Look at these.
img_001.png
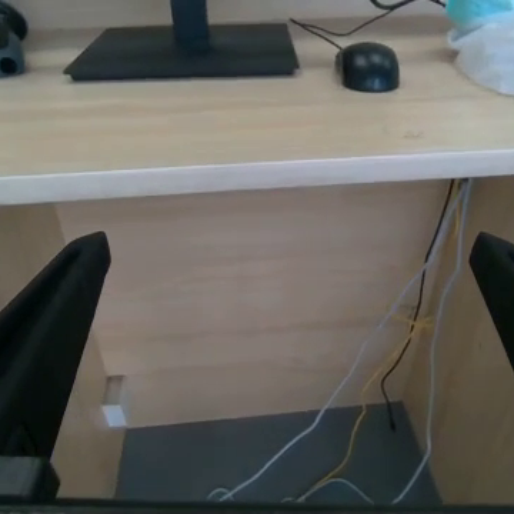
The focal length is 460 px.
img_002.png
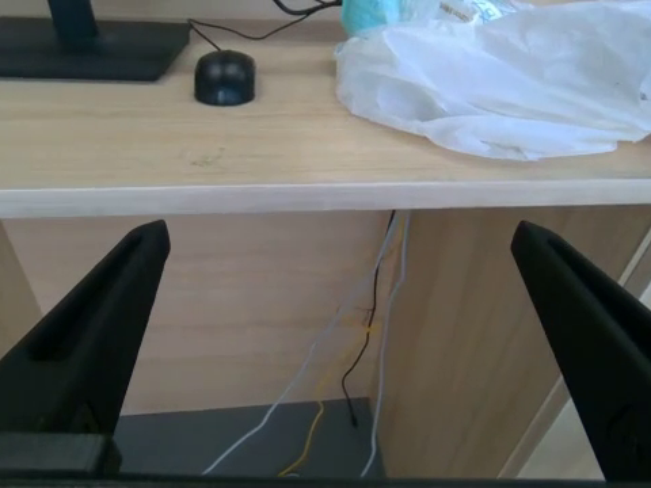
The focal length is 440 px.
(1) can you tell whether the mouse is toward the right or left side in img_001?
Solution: Right
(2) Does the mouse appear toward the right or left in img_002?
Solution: Left
